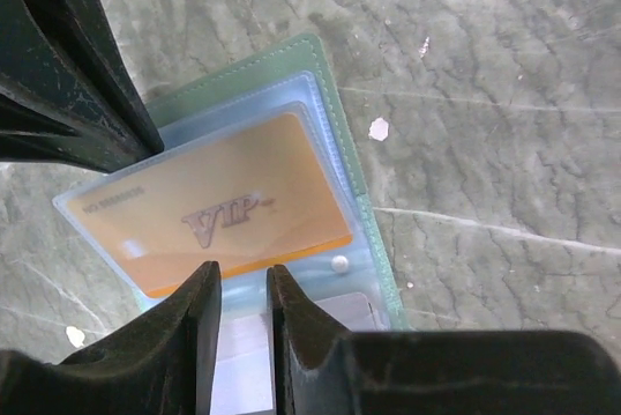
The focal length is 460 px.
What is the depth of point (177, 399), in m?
0.08
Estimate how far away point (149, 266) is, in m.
0.17
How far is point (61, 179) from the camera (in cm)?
20.1
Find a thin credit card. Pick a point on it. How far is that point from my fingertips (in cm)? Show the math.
Where the fingertips would meet: at (250, 267), depth ≈ 14.9 cm
Thin credit card: at (245, 201), depth ≈ 15.3 cm
Ahead = object depth - fingertip depth = 15.3 - 14.9 = 0.4 cm
Right of the fingertips ≈ -0.2 cm
Down from the fingertips ≈ -2.2 cm
Total distance = √(ahead² + right² + down²) = √(0.4² + (-0.2)² + (-2.2)²) = 2.2 cm
